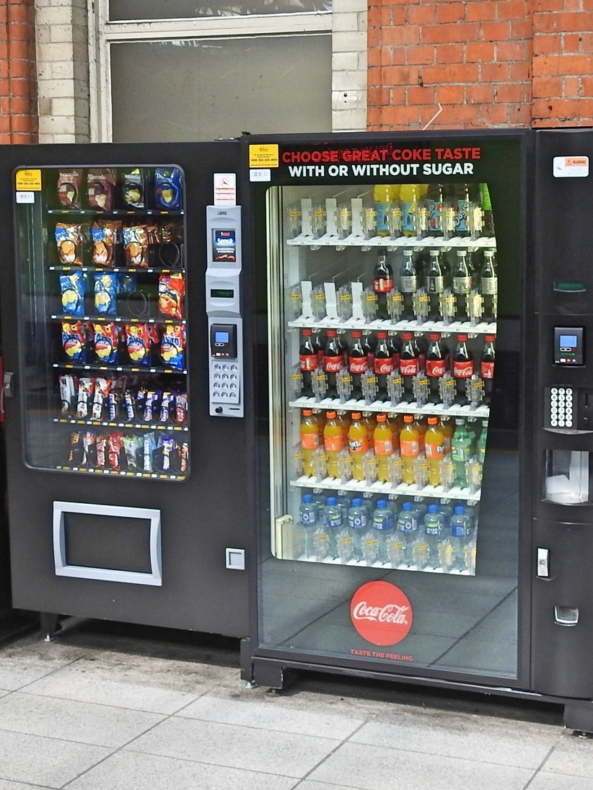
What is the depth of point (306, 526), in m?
5.05
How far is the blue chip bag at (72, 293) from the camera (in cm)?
534.0
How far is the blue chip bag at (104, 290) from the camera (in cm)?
528.1
